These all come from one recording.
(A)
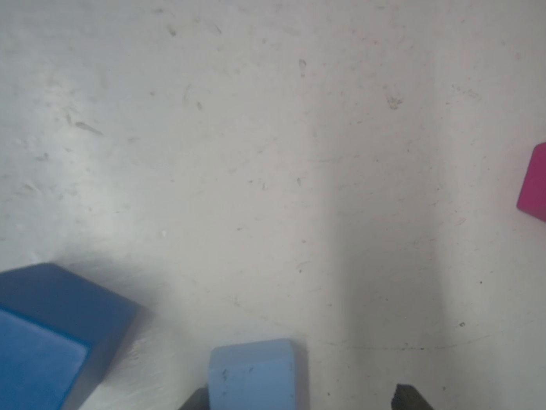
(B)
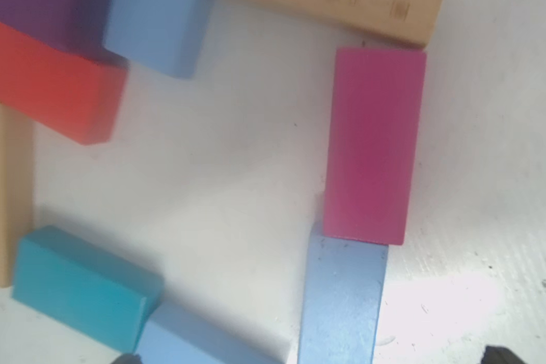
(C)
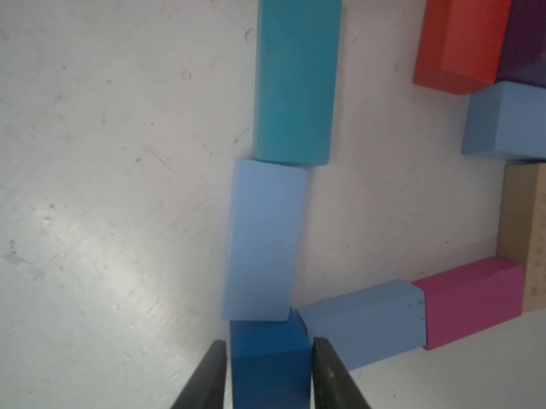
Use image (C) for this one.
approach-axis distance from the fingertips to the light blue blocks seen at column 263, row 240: 1.2 cm
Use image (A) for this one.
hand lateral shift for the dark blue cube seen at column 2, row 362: Left 6.2 cm
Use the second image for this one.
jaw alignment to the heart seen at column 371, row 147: Right 2.6 cm, up 4.3 cm
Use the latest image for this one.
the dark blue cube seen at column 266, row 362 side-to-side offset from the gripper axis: Right 0.3 cm
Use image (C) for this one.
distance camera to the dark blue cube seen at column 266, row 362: 7.8 cm
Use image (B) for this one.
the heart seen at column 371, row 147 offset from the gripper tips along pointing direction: 3.4 cm
